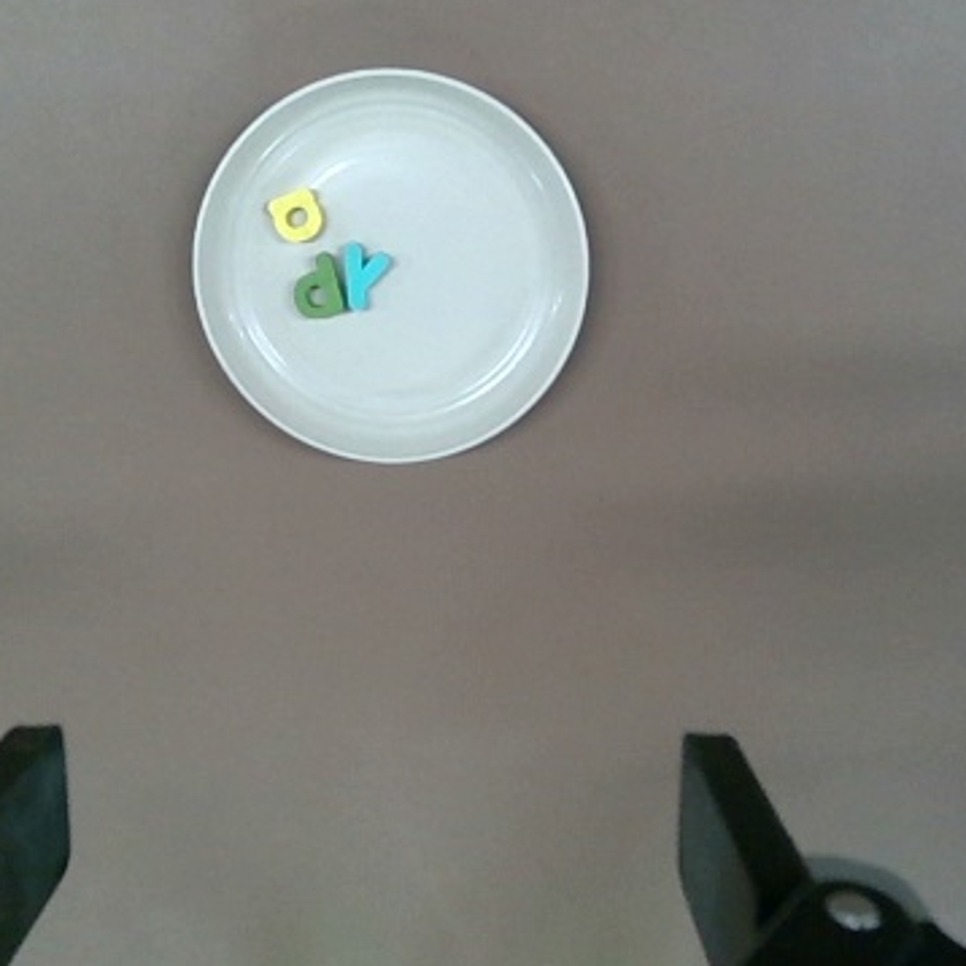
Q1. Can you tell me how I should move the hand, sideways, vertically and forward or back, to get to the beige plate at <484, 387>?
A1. Right by 3.2 centimeters, then up by 0.9 centimeters, then forward by 39.3 centimeters

